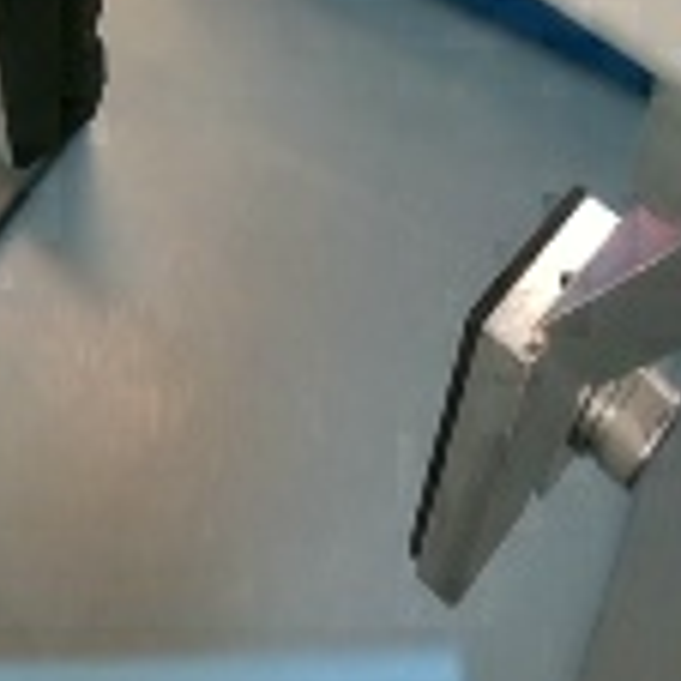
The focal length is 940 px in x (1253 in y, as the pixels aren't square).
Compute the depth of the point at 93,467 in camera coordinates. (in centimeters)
It's 26.5 cm away.
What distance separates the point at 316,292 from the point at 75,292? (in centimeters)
About 7.9 cm, straight-line.
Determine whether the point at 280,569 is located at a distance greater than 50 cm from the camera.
no
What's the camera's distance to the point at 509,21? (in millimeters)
Depth: 401 mm.
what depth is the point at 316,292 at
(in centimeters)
I'd estimate 31.4 cm.
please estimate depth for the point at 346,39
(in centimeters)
Estimated at 38.7 cm.
